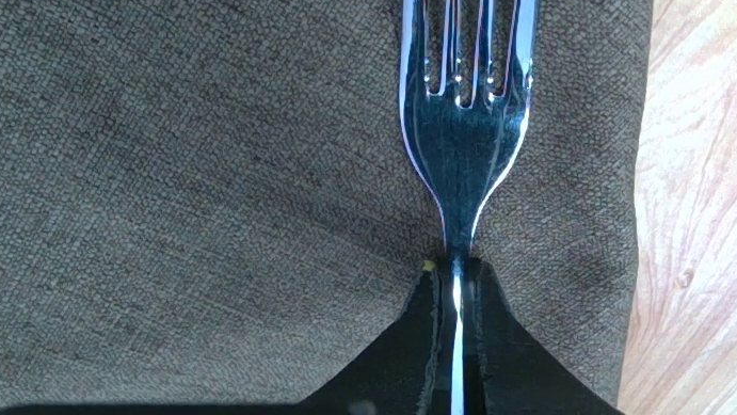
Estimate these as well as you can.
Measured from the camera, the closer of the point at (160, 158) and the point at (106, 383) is the point at (160, 158).
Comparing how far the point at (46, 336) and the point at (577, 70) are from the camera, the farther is the point at (46, 336).
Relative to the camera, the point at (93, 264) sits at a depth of 144 mm.
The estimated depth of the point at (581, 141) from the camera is 133 mm.
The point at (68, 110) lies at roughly 124 mm from the camera.
